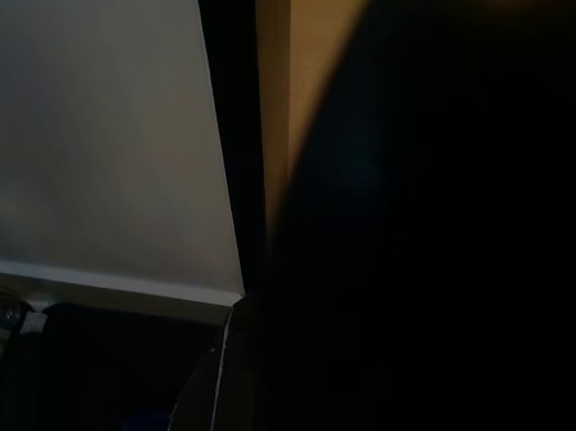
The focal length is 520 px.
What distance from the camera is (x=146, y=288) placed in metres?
0.628

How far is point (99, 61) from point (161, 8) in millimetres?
66

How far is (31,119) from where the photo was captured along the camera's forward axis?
387mm

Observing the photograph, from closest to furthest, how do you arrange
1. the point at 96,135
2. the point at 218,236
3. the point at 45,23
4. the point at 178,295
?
the point at 45,23, the point at 96,135, the point at 218,236, the point at 178,295

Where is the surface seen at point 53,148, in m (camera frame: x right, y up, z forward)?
(-0.189, 0.054, 0.415)

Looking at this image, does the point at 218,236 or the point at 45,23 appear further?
the point at 218,236

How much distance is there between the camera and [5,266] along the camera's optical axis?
631 mm

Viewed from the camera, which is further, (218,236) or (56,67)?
(218,236)

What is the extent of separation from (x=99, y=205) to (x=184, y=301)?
19.8 centimetres

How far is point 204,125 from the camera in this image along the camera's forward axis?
1.227 ft

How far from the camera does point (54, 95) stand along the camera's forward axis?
363 millimetres

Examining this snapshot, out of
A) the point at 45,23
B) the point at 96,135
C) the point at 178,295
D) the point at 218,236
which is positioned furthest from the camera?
the point at 178,295

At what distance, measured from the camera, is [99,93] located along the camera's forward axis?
35.6cm

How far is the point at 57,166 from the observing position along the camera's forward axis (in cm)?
43.7

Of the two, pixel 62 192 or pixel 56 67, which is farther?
pixel 62 192

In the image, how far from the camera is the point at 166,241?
1.735 ft

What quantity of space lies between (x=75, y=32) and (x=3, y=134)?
0.470 feet

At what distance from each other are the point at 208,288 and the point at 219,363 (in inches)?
21.87

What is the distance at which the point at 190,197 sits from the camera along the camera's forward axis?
17.96 inches

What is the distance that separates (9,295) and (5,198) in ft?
0.814

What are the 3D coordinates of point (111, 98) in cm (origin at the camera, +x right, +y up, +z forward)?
(-12.3, 8.1, 36.0)

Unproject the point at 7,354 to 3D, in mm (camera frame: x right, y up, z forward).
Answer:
(-350, -174, 646)

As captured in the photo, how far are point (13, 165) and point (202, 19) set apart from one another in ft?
0.815
